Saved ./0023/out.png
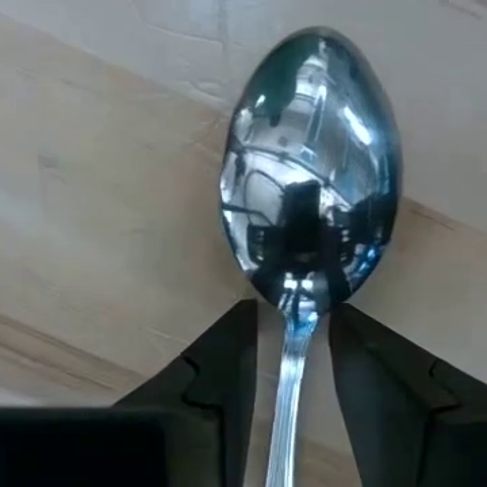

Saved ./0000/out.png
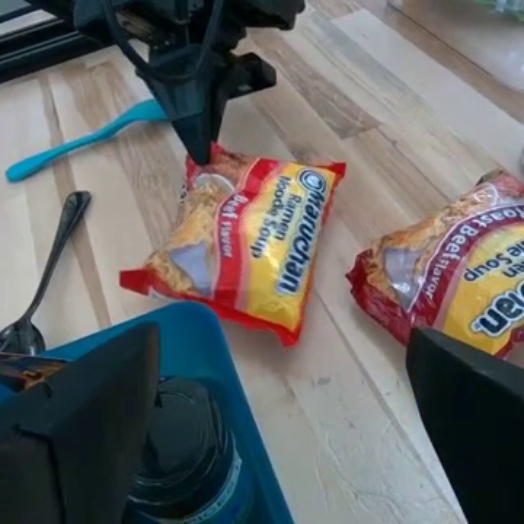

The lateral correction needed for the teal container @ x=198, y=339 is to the left.
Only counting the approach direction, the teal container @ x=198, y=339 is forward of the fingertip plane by 12 cm.
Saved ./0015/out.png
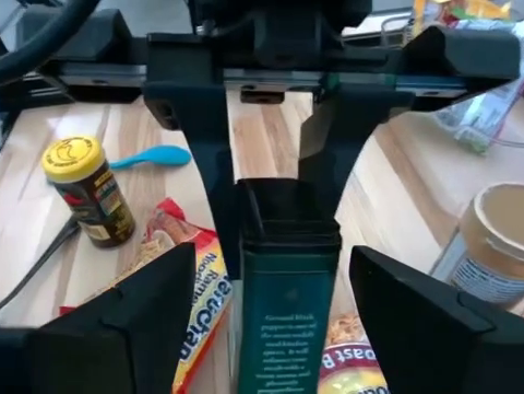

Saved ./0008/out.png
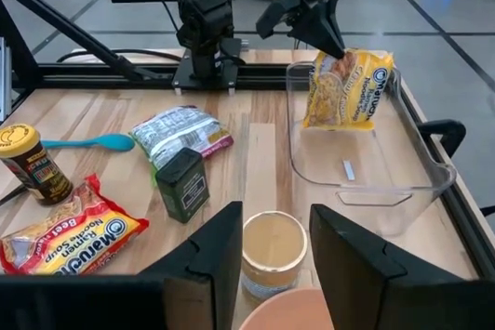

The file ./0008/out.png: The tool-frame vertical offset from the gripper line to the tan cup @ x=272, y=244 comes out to 10 cm down.
